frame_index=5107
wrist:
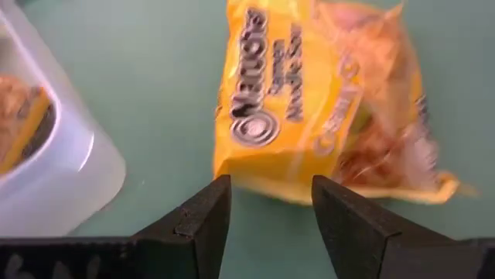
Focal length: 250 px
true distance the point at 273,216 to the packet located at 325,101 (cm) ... 6.6
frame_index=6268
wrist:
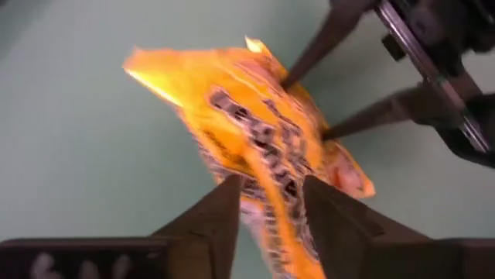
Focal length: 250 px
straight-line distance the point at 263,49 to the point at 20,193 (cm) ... 16.8
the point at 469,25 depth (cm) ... 12.9
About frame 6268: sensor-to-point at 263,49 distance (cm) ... 17.8
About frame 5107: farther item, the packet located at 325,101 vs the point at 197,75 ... point at 197,75
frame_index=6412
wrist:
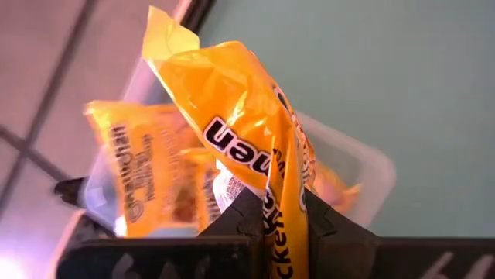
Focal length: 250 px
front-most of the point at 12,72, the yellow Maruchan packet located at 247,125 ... yellow Maruchan packet located at 247,125
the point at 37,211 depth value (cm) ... 134.2
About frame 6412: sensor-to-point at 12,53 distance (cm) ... 135.7
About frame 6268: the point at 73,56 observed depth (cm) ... 15.0
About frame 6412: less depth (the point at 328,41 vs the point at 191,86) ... point at 191,86
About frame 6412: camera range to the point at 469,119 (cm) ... 23.7
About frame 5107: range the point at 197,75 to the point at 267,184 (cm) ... 10.3
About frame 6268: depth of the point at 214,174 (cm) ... 16.0
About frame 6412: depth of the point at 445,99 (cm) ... 24.1
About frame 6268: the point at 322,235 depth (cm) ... 8.4
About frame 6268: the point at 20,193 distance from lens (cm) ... 13.4
